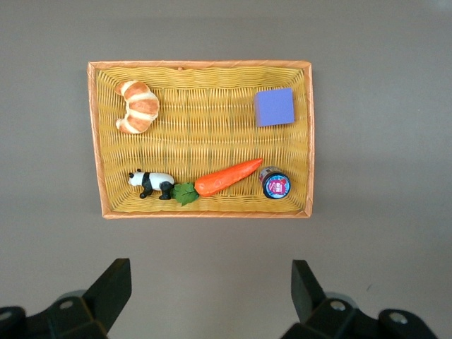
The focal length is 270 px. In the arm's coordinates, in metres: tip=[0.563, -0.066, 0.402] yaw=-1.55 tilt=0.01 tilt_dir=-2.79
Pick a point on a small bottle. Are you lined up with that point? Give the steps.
Small bottle: at (275, 183)
Going straight down, the gripper lands at: (222, 185)
Gap right in the image ~ 0.093 m
Gap up in the image ~ 0.011 m
Image right, in the arm's axes = (cos(yaw), sin(yaw)) = (cos(-1.55), sin(-1.55)) = (0.021, -1.000)
Image up, in the arm's axes = (-sin(yaw), cos(yaw)) = (1.000, 0.021)
Move = gap right * image right + gap up * image up = 0.093 * (0.021, -1.000) + 0.011 * (1.000, 0.021) = (0.013, -0.093) m
Target = tip + move = (0.563, -0.066) + (0.013, -0.093) = (0.576, -0.159) m
Distance to move = sqrt(0.013**2 + (-0.093)**2) = 0.094 m
Lined up (within 0.02 m)? 0.094 >= 0.02, so no
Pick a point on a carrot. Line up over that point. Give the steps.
Carrot: at (207, 185)
Going straight down, the gripper lands at: (222, 185)
Gap right in the image ~ -0.028 m
Gap up in the image ~ 0.003 m
Image right, in the arm's axes = (cos(yaw), sin(yaw)) = (cos(-1.55), sin(-1.55)) = (0.021, -1.000)
Image up, in the arm's axes = (-sin(yaw), cos(yaw)) = (1.000, 0.021)
Move = gap right * image right + gap up * image up = -0.028 * (0.021, -1.000) + 0.003 * (1.000, 0.021) = (0.002, 0.028) m
Target = tip + move = (0.563, -0.066) + (0.002, 0.028) = (0.565, -0.038) m
Distance to move = sqrt(0.002**2 + 0.028**2) = 0.028 m
Lined up to begin with (within 0.02 m)? 0.028 >= 0.02, so no
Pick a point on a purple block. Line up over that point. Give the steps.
Purple block: at (273, 104)
Going straight down, the gripper lands at: (222, 185)
Gap right in the image ~ 0.093 m
Gap up in the image ~ 0.148 m
Image right, in the arm's axes = (cos(yaw), sin(yaw)) = (cos(-1.55), sin(-1.55)) = (0.021, -1.000)
Image up, in the arm's axes = (-sin(yaw), cos(yaw)) = (1.000, 0.021)
Move = gap right * image right + gap up * image up = 0.093 * (0.021, -1.000) + 0.148 * (1.000, 0.021) = (0.150, -0.090) m
Target = tip + move = (0.563, -0.066) + (0.150, -0.090) = (0.713, -0.156) m
Distance to move = sqrt(0.150**2 + (-0.090)**2) = 0.175 m
Lined up to begin with (within 0.02 m)? 0.175 >= 0.02, so no
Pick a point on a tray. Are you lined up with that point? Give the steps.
Tray: at (205, 132)
Going straight down, the gripper lands at: (222, 185)
Gap right in the image ~ -0.033 m
Gap up in the image ~ 0.105 m
Image right, in the arm's axes = (cos(yaw), sin(yaw)) = (cos(-1.55), sin(-1.55)) = (0.021, -1.000)
Image up, in the arm's axes = (-sin(yaw), cos(yaw)) = (1.000, 0.021)
Move = gap right * image right + gap up * image up = -0.033 * (0.021, -1.000) + 0.105 * (1.000, 0.021) = (0.104, 0.035) m
Target = tip + move = (0.563, -0.066) + (0.104, 0.035) = (0.667, -0.031) m
Distance to move = sqrt(0.104**2 + 0.035**2) = 0.110 m
Lined up (within 0.02 m)? 0.110 >= 0.02, so no
